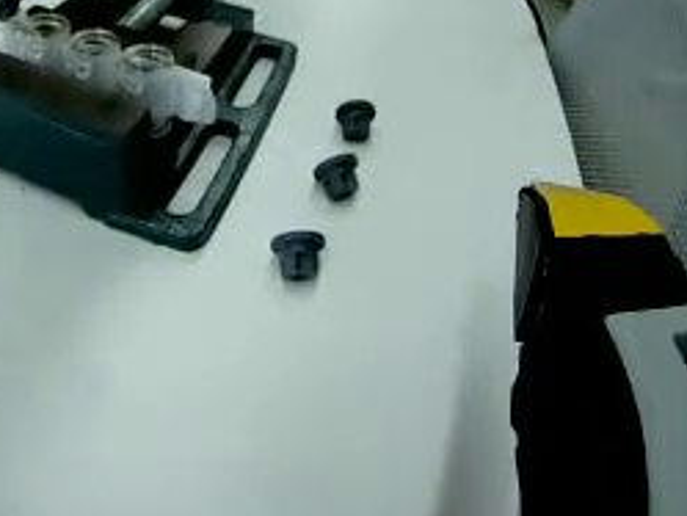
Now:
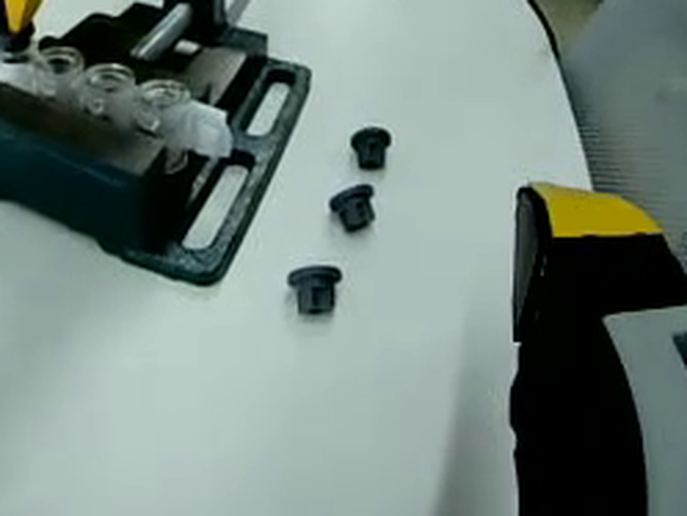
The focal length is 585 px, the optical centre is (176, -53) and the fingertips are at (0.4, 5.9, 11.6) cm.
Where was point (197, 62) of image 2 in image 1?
[183, 35]
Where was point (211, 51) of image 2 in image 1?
[197, 25]
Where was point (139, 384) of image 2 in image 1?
[123, 349]
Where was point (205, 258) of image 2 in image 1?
[189, 223]
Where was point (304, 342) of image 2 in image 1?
[288, 308]
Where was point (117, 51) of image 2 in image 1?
[104, 20]
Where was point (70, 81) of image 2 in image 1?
[56, 46]
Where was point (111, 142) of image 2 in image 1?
[96, 104]
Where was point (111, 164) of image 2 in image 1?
[95, 125]
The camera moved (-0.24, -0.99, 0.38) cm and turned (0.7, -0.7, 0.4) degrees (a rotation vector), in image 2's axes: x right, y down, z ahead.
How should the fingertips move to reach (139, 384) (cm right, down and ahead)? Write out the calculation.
Same point in image 1: (123, 349)
Lens distortion: too large to triangulate
Depth ≈ 14.6 cm
Right of the camera ≈ -1.2 cm
Down from the camera ≈ 13.8 cm
From the fingertips = (right, down, depth) − fingertips = (-1.2, 13.8, 14.6) − (0.4, 5.9, 11.6) = (-1.6, 7.9, 3.0) cm
Would closing now pinch that exact spot? no
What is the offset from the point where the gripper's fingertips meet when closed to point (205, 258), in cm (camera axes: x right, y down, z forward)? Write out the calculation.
Same point in image 1: (189, 223)
Lens distortion: too large to triangulate
Depth ≈ 19.3 cm
Right of the camera ≈ 1.1 cm
Down from the camera ≈ 11.4 cm
From the fingertips = (right, down, depth) − fingertips = (1.1, 11.4, 19.3) − (0.4, 5.9, 11.6) = (0.7, 5.5, 7.7) cm
Would closing now pinch that exact spot? no
